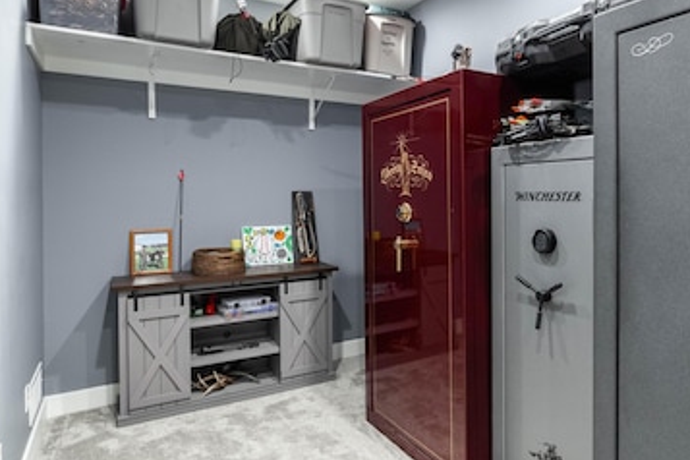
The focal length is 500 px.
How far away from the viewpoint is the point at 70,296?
3.37 m

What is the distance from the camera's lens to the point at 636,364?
119 centimetres

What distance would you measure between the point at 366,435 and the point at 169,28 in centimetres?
249

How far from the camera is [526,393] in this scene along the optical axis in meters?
2.03

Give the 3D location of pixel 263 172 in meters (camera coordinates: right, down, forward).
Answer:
(-0.56, -0.43, 3.78)

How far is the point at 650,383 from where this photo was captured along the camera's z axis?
1.16 meters

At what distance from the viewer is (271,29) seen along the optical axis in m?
3.24

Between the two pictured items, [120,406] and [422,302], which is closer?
[422,302]

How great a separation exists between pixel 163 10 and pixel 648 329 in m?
2.78

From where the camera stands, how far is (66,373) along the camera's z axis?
3.39 metres

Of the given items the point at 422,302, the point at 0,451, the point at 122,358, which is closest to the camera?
the point at 0,451

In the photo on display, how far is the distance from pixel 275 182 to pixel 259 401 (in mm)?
1507

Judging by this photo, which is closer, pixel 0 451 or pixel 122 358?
pixel 0 451

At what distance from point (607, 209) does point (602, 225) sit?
1.8 inches

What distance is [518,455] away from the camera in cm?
209

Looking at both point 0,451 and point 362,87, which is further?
point 362,87

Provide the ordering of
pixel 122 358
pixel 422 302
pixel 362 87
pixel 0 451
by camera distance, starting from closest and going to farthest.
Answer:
pixel 0 451 < pixel 422 302 < pixel 122 358 < pixel 362 87

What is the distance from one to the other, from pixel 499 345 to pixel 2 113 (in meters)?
2.22

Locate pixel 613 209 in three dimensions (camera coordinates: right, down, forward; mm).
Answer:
(703, -53, 1215)

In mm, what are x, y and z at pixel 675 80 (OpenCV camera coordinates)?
(775, -350, 1051)

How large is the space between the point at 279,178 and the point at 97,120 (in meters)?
1.20

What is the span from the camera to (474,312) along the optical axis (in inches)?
85.4

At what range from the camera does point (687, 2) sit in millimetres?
1016
